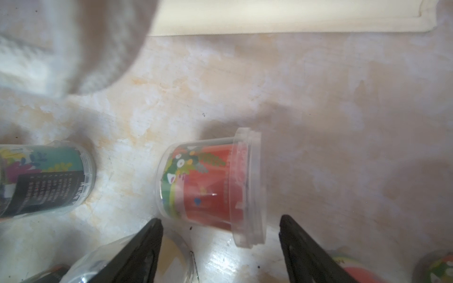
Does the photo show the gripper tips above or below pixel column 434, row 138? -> below
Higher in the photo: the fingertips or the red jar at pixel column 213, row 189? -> the red jar at pixel column 213, row 189
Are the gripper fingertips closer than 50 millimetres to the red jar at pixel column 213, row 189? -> yep
